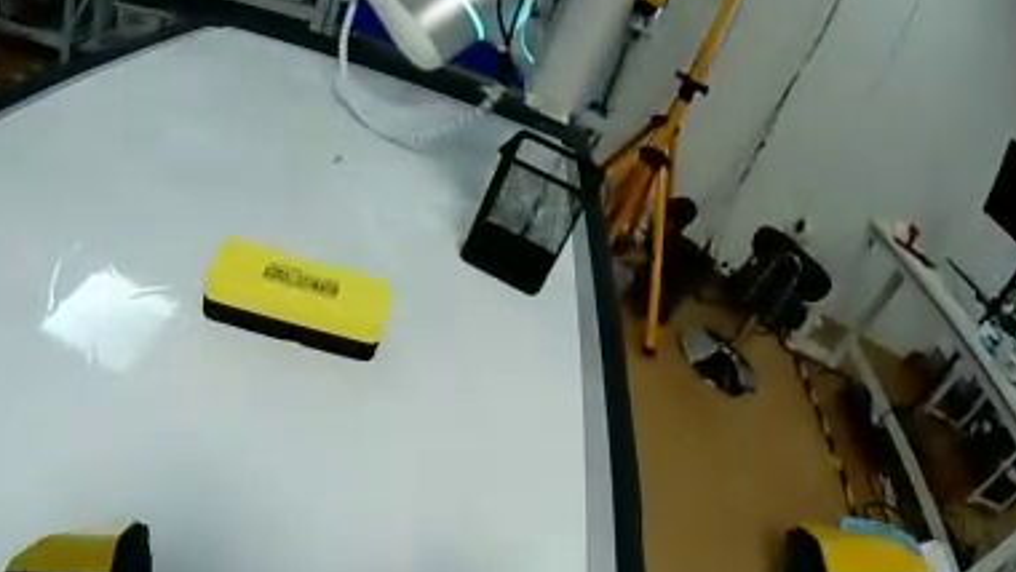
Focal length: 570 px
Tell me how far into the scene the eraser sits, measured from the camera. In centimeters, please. approx. 31.2 centimeters
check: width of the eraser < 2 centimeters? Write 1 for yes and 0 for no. 0
